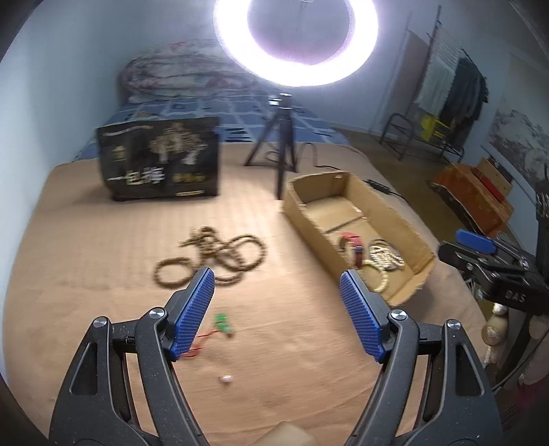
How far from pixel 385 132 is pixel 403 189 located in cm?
81.2

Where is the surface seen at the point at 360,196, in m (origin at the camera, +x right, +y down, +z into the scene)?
(0.176, -0.042, 0.412)

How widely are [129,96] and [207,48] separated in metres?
0.447

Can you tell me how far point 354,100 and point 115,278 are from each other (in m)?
2.115

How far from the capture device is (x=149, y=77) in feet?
2.342

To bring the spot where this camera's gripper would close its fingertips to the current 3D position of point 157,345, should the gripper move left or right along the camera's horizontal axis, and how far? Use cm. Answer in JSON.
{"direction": "left", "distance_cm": 4.0}

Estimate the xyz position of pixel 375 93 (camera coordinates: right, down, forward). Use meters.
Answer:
(0.986, -1.213, 1.658)

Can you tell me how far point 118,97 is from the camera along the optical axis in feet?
2.327

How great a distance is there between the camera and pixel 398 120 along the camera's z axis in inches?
68.40

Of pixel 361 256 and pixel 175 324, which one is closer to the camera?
pixel 175 324

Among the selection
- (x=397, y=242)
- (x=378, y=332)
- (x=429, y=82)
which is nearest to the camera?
(x=378, y=332)

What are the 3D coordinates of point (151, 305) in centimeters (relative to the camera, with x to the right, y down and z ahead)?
(-15.9, 11.4, 22.0)

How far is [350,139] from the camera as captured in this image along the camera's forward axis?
5.574ft

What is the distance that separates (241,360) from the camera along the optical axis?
0.200 meters

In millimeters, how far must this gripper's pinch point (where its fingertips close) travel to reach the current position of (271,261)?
179

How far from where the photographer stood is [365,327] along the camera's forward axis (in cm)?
7.5

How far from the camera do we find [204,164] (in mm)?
341

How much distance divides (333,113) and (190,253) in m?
1.896

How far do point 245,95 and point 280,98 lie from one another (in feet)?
2.694

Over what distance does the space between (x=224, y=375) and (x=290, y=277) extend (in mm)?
163

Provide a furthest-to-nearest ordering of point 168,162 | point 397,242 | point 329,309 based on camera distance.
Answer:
point 397,242, point 168,162, point 329,309

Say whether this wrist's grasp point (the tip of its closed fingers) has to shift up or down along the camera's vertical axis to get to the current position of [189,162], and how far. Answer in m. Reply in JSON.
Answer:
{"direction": "up", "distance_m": 0.128}

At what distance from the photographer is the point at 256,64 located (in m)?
0.281

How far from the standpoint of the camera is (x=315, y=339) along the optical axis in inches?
9.12

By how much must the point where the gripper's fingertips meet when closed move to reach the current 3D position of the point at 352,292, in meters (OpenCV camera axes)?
(0.038, 0.003, -0.036)

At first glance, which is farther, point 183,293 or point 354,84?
point 354,84

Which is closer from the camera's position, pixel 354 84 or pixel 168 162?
pixel 168 162
